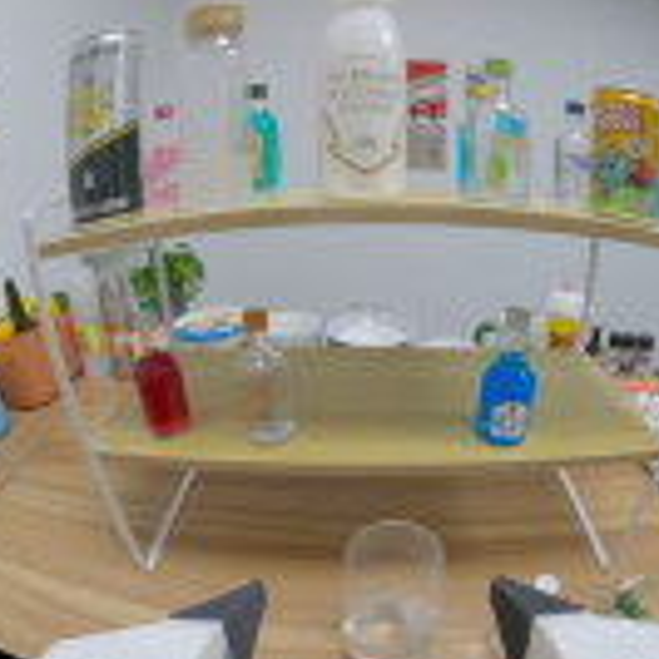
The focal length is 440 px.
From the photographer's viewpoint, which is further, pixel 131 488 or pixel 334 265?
pixel 334 265

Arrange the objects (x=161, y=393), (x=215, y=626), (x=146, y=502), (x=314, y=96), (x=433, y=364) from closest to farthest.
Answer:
1. (x=215, y=626)
2. (x=161, y=393)
3. (x=433, y=364)
4. (x=146, y=502)
5. (x=314, y=96)

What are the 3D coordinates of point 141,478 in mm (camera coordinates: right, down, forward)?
(-252, 187, 508)

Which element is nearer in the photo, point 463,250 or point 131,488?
point 131,488

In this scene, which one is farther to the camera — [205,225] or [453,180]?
[453,180]

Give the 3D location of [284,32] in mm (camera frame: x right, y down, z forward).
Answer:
(-248, -1452, 1713)

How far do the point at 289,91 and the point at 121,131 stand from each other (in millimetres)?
1881

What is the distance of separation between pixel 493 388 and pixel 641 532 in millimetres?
307

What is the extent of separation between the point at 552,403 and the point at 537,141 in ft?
6.324

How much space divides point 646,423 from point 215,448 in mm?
361

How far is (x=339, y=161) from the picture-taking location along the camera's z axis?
23.3 centimetres

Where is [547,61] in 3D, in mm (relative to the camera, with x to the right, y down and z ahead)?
(1017, -1372, 1621)

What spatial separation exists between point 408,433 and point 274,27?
2124mm

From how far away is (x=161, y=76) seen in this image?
5.626 ft

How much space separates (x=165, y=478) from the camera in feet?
1.674

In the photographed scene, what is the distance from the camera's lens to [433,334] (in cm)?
221.6

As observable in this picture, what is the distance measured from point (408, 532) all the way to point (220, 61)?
1.058 ft

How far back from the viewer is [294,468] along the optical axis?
29.1cm

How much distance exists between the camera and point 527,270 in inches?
79.99

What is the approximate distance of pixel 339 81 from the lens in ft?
0.705

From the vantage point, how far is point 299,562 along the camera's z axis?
1.252ft

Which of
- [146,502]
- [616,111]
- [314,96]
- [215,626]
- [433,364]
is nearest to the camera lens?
[215,626]

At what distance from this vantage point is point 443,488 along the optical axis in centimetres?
47.0
